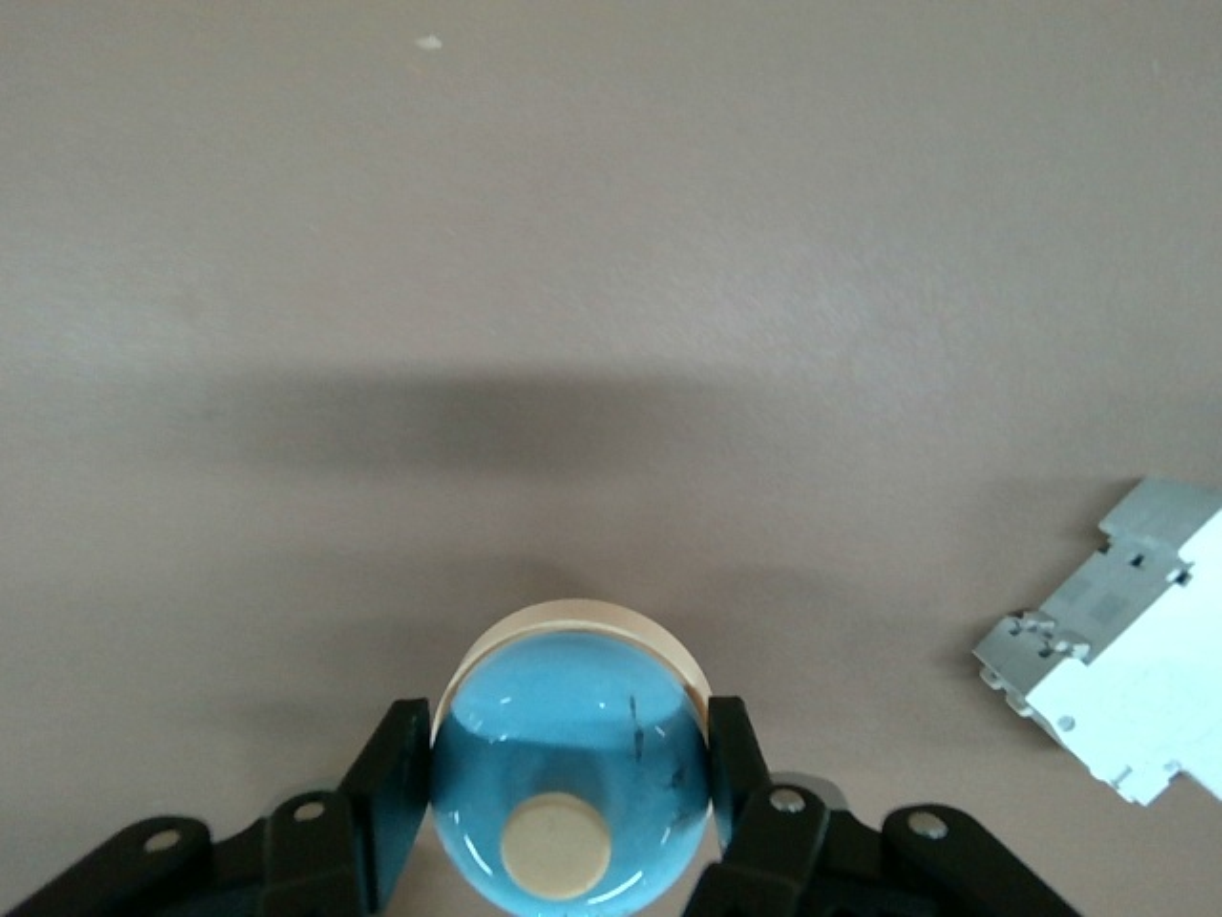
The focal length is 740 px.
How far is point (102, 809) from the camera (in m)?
0.247
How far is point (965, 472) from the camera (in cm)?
21.5
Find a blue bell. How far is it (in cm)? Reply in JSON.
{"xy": [568, 786], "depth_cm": 13.1}
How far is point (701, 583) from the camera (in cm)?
22.4
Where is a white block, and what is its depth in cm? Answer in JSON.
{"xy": [1125, 660], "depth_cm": 18.5}
